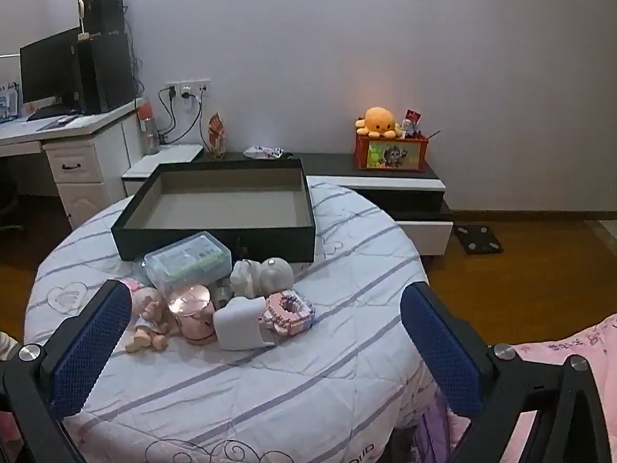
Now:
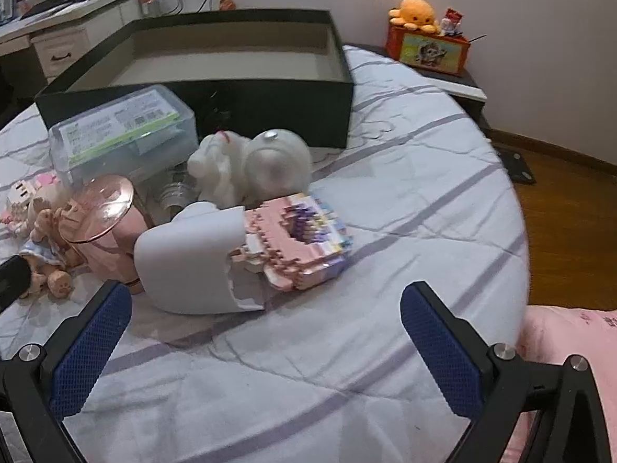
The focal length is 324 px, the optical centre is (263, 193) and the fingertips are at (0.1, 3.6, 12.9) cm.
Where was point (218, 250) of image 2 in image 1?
[253, 318]
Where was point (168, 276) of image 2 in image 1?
[230, 331]
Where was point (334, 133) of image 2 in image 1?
[306, 253]
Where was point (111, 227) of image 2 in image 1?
[200, 309]
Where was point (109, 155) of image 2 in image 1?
[188, 274]
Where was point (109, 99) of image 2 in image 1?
[177, 239]
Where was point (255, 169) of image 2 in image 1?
[264, 279]
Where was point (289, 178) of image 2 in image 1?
[282, 283]
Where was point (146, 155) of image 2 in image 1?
[207, 273]
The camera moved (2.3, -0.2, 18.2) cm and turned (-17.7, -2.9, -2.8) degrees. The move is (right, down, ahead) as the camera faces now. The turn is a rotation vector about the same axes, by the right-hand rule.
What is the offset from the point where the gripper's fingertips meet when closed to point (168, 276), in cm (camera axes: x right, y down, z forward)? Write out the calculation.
Match in image 1: (230, 331)
Lens distortion: small
With the camera's turn undone = (230, 331) rotated by (17.7, 2.9, 2.8) degrees = (245, 222)
Parallax in x = 245 - 168 = 77 px
Pixels from centre = 245 - 263 = -18 px
Depth = (focal length * move right - pixels from centre * move ahead) / parallax = (324 * 2.3 - (-18) * 18.2) / 77 = (745.2 - (-327.6)) / 77 = 1072.8 / 77 = 13.9 cm
Right of the camera ~ -4.3 cm
Down from the camera ~ 3.8 cm
Offset = (right, down, depth) - fingertips = (-4.3, 3.8, 13.9) - (0.1, 3.6, 12.9) = (-4.4, 0.2, 1.0) cm
Is that point where the fingertips would close? maybe
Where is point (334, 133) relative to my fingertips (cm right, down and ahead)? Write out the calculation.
Match in image 1: (306, 253)
Lens distortion: too large to triangulate
Estimated depth ~ 23.7 cm
Right of the camera ~ 5.3 cm
Down from the camera ~ -4.5 cm
Offset = (right, down, depth) - fingertips = (5.3, -4.5, 23.7) - (0.1, 3.6, 12.9) = (5.2, -8.1, 10.8) cm
Is that point where the fingertips would close? no
